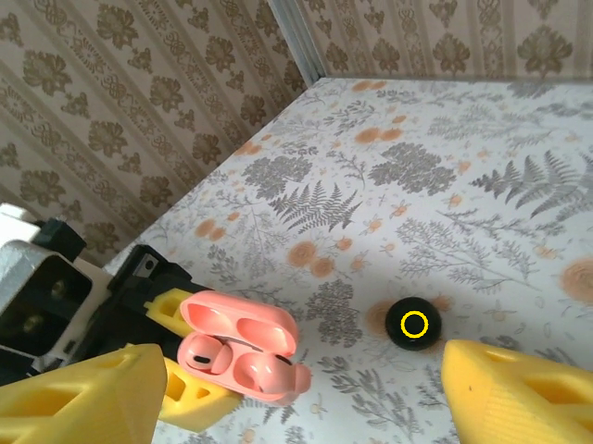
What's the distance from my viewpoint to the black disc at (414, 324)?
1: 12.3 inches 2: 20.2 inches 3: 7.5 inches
1
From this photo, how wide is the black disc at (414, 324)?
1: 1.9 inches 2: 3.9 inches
1
